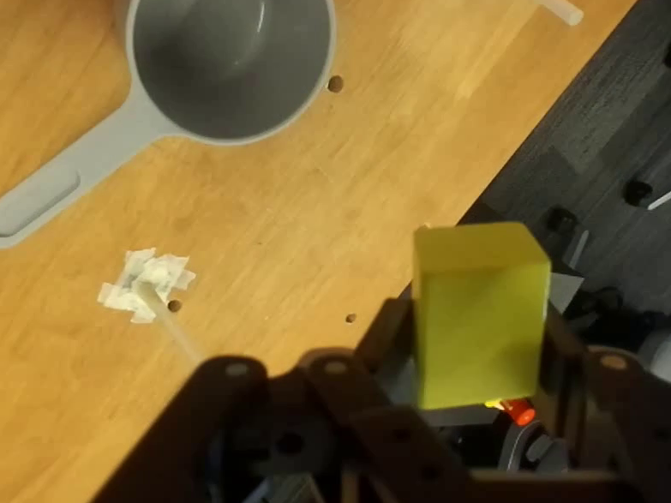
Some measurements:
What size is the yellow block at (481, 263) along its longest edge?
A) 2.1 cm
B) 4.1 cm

B

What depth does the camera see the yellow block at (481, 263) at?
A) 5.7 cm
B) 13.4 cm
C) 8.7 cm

B

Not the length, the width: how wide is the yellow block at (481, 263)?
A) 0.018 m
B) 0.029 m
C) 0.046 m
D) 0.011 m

B

